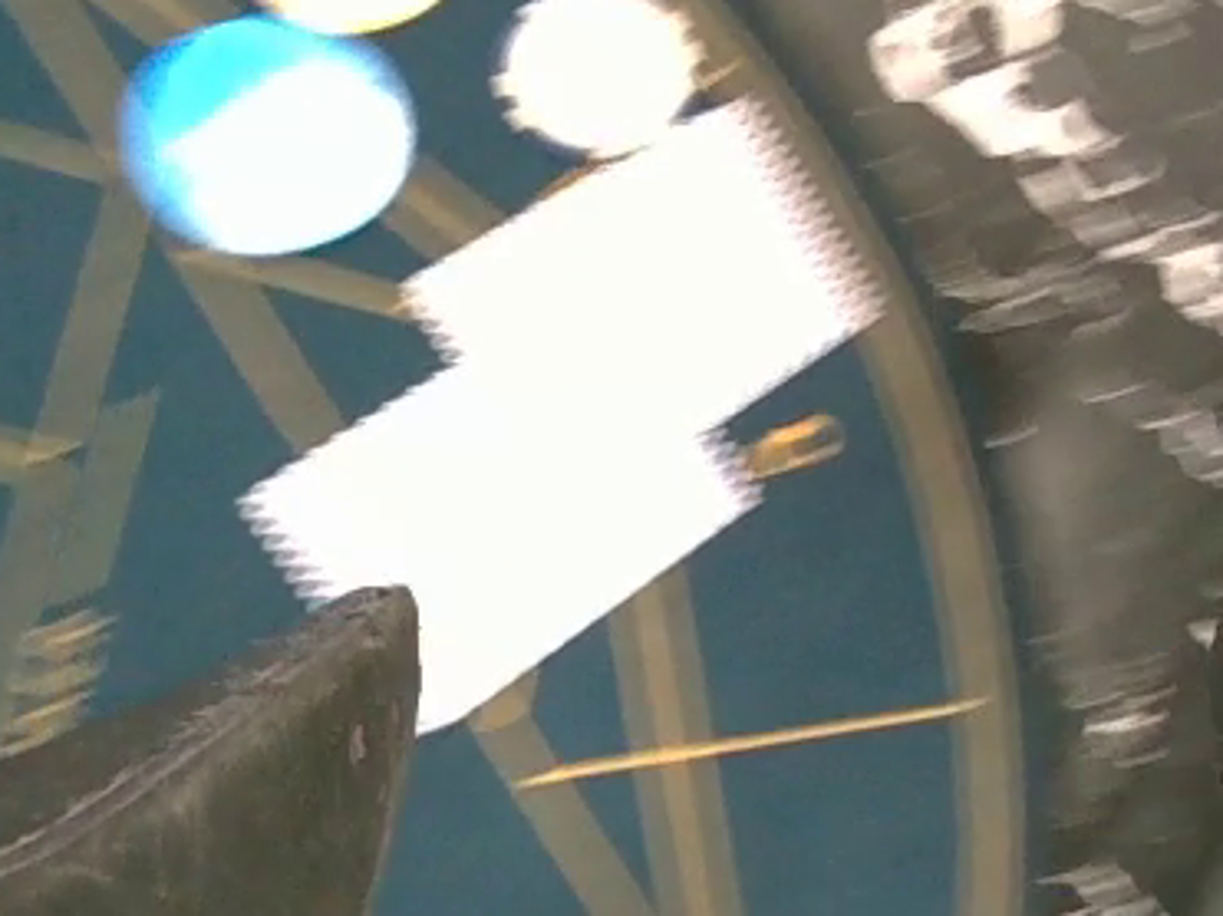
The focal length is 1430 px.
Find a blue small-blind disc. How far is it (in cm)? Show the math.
Pixel: (265, 103)
Edges: (123, 136), (417, 136)
Size in the image = 417 - 123 = 294 px
Physical size ≈ 5.8 cm
Distance from the camera = focal length × physical size / size in the image = 1430 × 5.8 / 294 = 28.2 cm
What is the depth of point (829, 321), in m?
0.351
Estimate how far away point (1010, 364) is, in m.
0.377
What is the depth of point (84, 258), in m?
0.284
